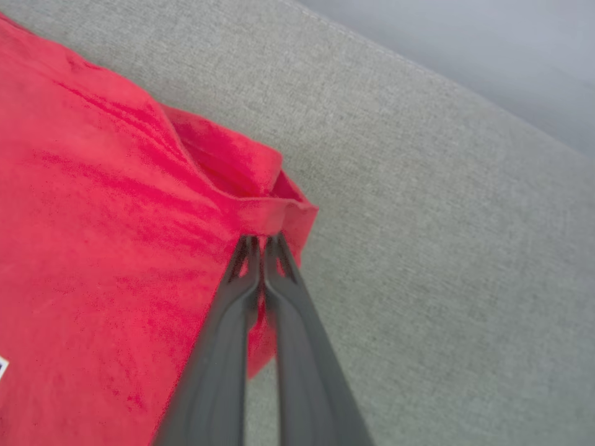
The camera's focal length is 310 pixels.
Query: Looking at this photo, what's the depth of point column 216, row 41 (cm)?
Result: about 16.7 centimeters
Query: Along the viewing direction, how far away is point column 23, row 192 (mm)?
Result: about 137 millimeters
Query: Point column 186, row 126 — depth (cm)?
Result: about 15.6 centimeters
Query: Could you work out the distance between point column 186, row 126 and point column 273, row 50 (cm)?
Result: about 6.9 centimeters
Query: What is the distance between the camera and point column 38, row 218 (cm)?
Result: about 13.7 centimeters
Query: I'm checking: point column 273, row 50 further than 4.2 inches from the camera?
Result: yep
